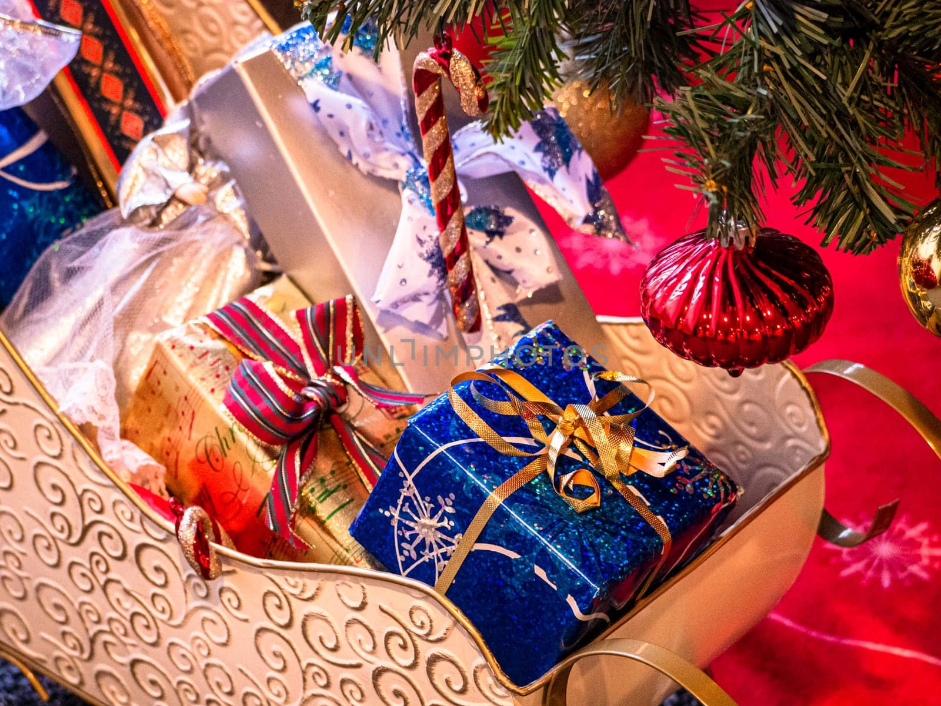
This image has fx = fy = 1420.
### i wonder if the gold gift box at 241,458 is wider than 0.13 m
Yes.

### How far into the scene is the glitter candy cane, counting from the camera in metres?
0.801 m.

### Find the true width of the blue glitter gift box at 534,525. (in metres)
0.179 m.

### Along its longest axis, how long is the glitter candy cane in metres?
0.165 m.

